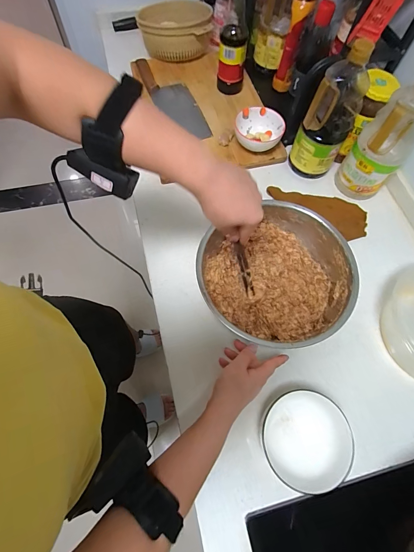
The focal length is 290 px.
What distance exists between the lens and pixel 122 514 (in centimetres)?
28.5

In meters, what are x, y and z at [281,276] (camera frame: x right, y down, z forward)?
(0.135, 0.002, 0.529)

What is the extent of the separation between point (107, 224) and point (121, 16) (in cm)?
96.7

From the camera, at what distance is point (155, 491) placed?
0.953 ft

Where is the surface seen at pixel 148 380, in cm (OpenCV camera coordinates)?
(-24.0, 42.3, 118.5)

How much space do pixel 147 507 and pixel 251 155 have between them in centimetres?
67.7

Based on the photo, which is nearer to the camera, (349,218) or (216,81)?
(349,218)

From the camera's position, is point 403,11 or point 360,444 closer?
point 360,444

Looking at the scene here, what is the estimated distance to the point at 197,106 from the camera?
2.468 feet

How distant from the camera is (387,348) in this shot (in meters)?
0.554

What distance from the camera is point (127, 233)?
1.674 metres

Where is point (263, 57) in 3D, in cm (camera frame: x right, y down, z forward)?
(15.1, -58.1, 77.4)

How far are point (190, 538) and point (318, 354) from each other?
0.922m

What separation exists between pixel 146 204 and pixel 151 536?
546mm

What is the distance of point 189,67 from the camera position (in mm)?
814

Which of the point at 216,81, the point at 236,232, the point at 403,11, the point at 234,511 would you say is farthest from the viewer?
the point at 216,81

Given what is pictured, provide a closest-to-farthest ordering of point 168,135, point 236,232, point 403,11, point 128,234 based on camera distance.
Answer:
point 168,135, point 236,232, point 403,11, point 128,234

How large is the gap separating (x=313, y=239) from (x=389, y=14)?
0.392m

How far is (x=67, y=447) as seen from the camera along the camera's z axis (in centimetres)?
27.7

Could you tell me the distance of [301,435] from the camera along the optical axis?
17.70 inches

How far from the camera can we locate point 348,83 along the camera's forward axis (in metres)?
0.497

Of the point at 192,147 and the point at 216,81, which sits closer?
the point at 192,147

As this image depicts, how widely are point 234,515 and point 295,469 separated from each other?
11.9 centimetres
